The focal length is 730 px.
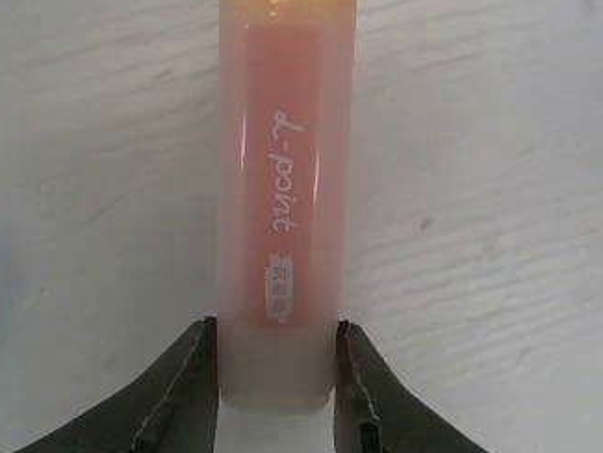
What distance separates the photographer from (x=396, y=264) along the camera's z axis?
17.4cm

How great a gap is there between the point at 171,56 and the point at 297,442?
97 millimetres

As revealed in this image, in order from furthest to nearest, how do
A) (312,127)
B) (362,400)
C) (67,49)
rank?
(67,49)
(312,127)
(362,400)

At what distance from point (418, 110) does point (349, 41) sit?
4.5 cm

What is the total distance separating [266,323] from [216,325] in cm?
1.8

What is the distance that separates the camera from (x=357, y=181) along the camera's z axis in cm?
17.0

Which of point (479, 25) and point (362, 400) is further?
point (479, 25)

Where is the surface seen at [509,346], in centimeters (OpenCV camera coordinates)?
(5.1, 3.0, 17.8)

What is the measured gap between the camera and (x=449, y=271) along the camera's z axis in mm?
174

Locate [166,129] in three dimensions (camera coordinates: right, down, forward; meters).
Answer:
(-0.031, -0.022, 0.167)

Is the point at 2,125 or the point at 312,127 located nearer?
the point at 312,127

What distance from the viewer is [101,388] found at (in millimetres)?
176

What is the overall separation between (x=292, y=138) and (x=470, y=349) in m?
0.082

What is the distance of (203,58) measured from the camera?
16.4cm

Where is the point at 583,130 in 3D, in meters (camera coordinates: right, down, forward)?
(0.066, -0.022, 0.170)

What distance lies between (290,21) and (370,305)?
78 mm

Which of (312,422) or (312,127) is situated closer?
(312,127)

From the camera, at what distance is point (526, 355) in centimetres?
17.8

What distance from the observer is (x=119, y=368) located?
17.5 cm

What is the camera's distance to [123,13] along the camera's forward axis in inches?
6.39

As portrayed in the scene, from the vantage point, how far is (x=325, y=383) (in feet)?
0.470

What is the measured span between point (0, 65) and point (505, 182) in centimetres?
11.8

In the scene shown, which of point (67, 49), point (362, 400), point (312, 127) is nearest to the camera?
point (362, 400)
